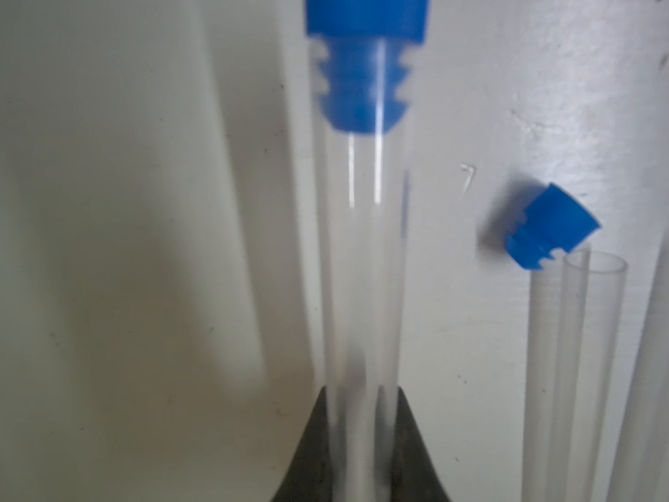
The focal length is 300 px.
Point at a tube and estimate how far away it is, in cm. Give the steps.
Position in the image: (576, 292)
Opposite edges: (527, 371), (608, 384)
Span in pixels = sqrt((608 - 527)^2 + (384 - 371)^2) = 82 px
True span: about 2.9 cm
Depth = focal length * true span / span in pixels = 300 * 2.9 / 82 = 10.6 cm
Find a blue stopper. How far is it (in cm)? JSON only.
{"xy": [558, 224], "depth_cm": 8.0}
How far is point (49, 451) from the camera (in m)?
0.130
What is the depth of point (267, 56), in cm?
8.1
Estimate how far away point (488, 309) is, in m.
0.101
